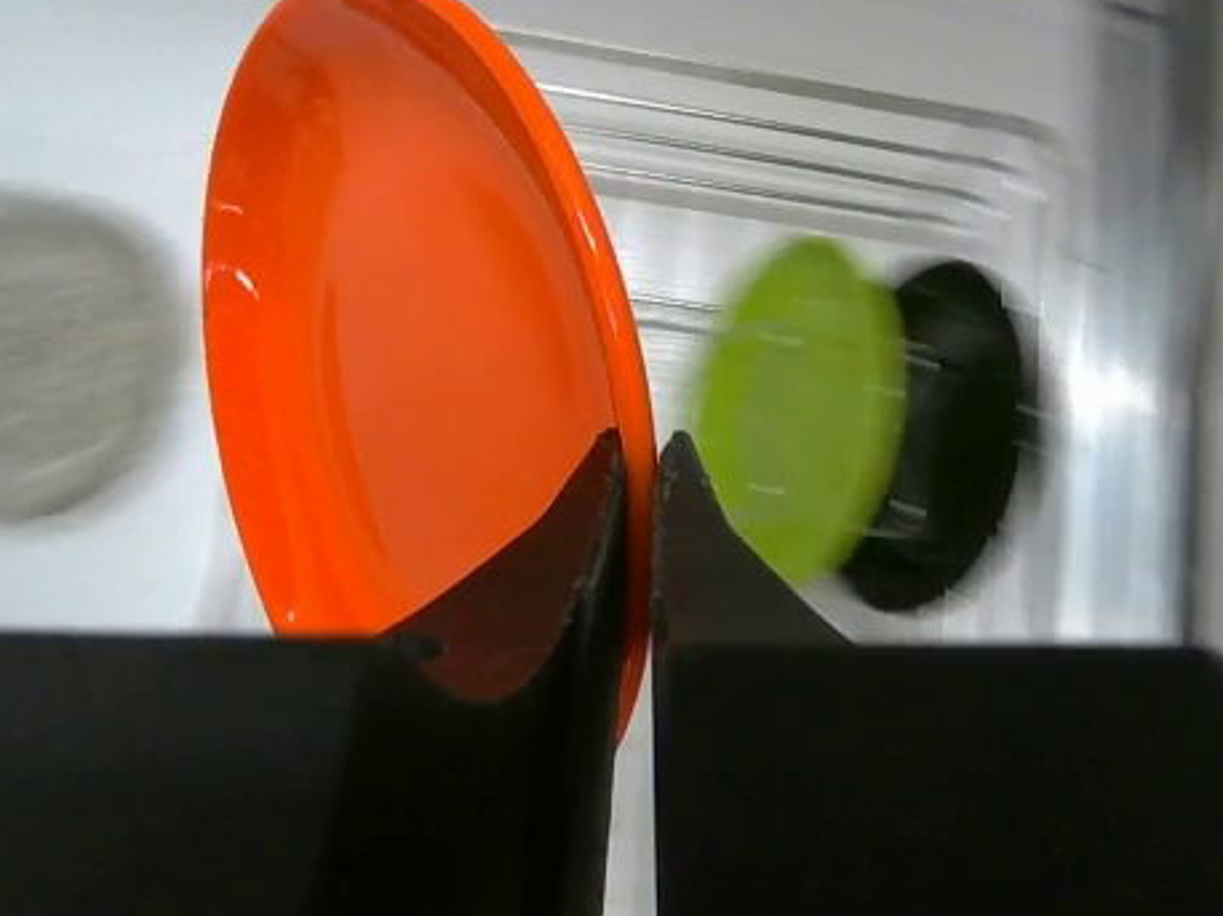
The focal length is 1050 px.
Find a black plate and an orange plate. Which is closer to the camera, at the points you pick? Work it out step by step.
Black plate: at (959, 431), depth ≈ 42.1 cm
Orange plate: at (385, 311), depth ≈ 20.5 cm
Comparison: 20.5 < 42.1
Closer to the camera: orange plate
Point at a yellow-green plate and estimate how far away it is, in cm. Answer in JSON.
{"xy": [802, 404], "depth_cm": 42.7}
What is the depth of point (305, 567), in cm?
22.0
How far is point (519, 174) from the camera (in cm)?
17.3
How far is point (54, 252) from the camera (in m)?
0.478
